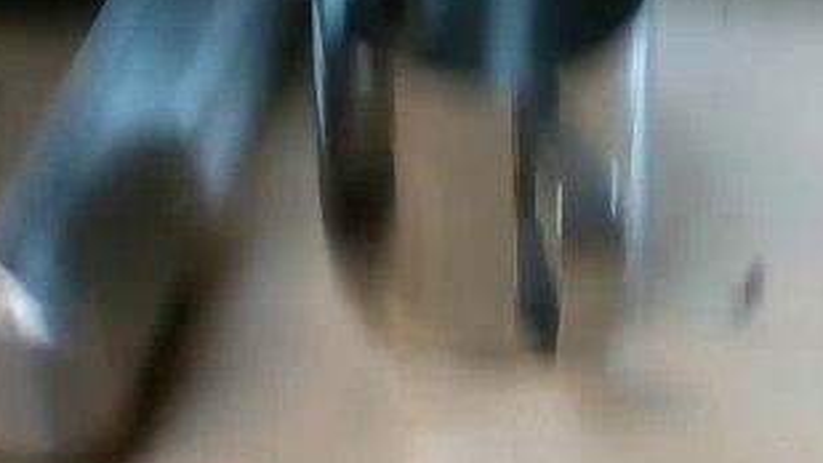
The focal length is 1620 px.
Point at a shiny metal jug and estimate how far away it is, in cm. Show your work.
Position in the image: (483, 6)
Edges: (318, 109), (645, 109)
Apparent span = 645 - 318 = 327 px
Real span ~ 6.8 cm
Depth = focal length * real span / apparent span = 1620 * 6.8 / 327 = 33.7 cm
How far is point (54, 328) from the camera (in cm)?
33.2
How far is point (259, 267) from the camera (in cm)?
40.6
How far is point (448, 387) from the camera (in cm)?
37.9
